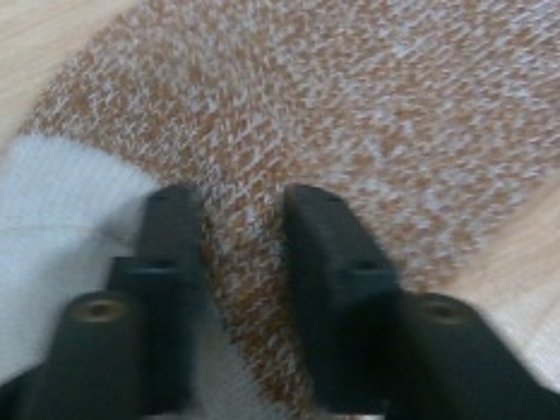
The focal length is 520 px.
nearest pick (the spot at (395, 32), the spot at (193, 205)):
The spot at (193, 205)
closest between the spot at (164, 277) and the spot at (289, 152):
The spot at (164, 277)
the spot at (527, 102) observed depth:
115 millimetres
Euclidean distance the spot at (164, 277) to the spot at (193, 205):
22 millimetres
distant one of the spot at (222, 22), the spot at (344, 260):
The spot at (222, 22)
